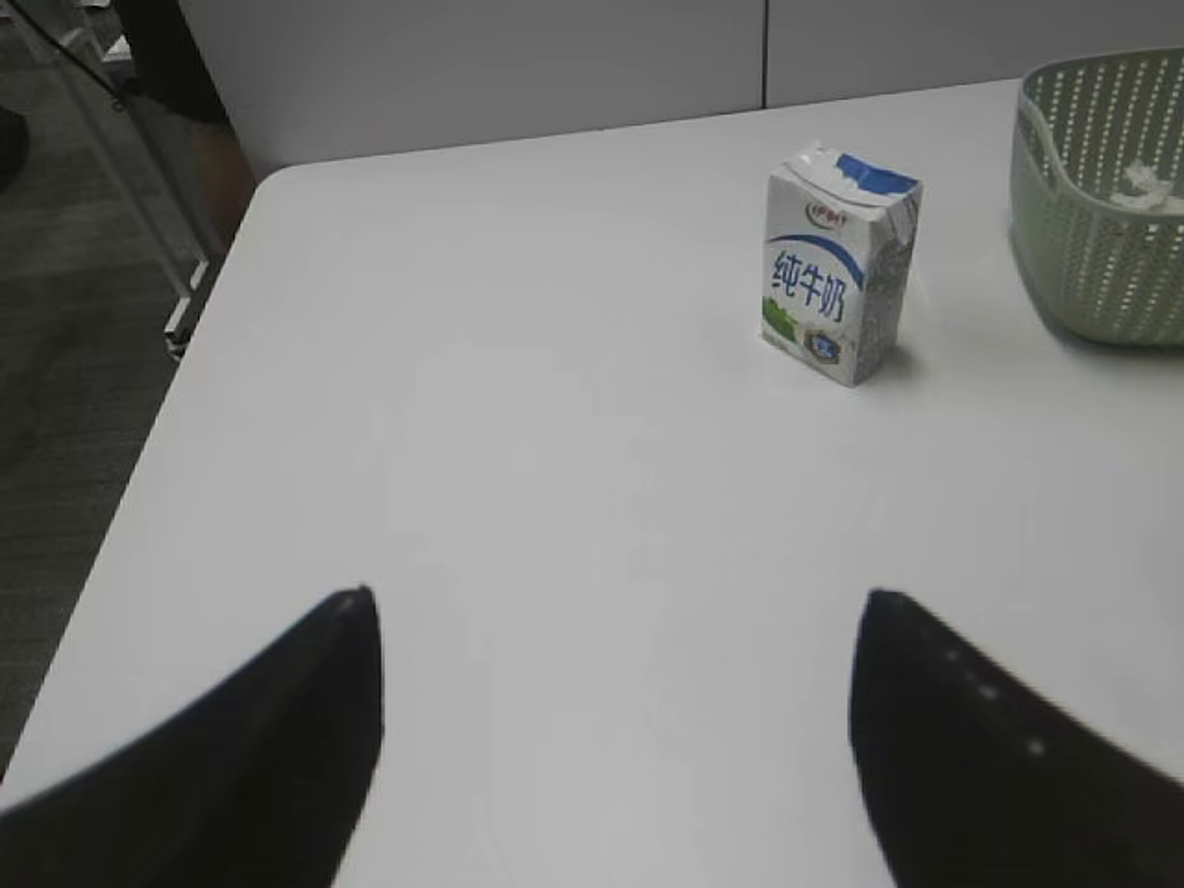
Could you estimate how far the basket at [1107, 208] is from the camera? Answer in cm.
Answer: 42.3 cm
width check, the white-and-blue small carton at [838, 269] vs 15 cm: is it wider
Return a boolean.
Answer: false
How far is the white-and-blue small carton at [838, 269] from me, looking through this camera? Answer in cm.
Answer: 43.5 cm
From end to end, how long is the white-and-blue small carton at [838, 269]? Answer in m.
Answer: 0.114 m
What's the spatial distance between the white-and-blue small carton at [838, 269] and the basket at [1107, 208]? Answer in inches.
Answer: 4.9 in
